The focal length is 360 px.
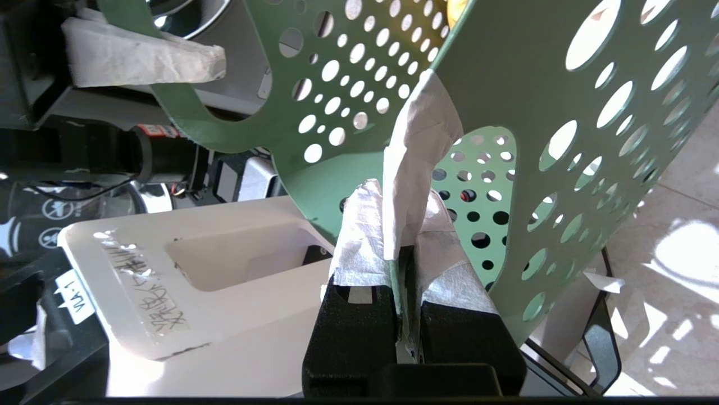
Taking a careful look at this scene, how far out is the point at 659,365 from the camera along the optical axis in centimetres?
61.8

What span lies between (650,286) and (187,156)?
82.3 cm

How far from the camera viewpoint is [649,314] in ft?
2.078

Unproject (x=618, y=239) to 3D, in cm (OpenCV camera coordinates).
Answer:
(46.8, 6.7, 65.9)

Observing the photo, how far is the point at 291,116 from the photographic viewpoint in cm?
24.6

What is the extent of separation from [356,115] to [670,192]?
64.2 cm

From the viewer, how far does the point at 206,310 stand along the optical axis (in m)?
0.243

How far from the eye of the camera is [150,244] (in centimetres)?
28.4

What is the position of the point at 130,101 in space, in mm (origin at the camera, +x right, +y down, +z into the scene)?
(-505, -222, 782)

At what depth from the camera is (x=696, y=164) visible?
598 millimetres

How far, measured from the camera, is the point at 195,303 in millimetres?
246

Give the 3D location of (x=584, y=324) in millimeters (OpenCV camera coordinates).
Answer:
(305, 167, 495)

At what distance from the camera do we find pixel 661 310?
62.1cm

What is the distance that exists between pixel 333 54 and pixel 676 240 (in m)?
0.691

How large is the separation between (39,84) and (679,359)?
87.1cm

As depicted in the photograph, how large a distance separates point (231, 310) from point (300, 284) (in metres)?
0.061

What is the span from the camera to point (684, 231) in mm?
607
